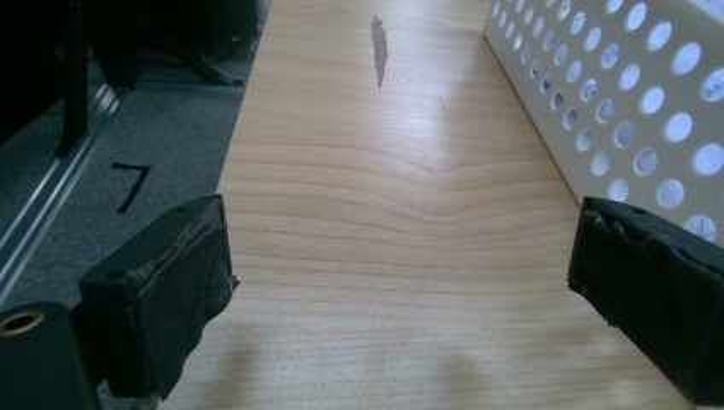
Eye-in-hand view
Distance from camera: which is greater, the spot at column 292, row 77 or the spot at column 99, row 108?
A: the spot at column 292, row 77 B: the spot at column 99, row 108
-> B: the spot at column 99, row 108
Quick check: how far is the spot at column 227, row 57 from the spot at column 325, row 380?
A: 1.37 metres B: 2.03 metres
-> A: 1.37 metres
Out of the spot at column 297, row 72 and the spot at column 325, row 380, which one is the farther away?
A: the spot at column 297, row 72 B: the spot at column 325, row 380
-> A: the spot at column 297, row 72
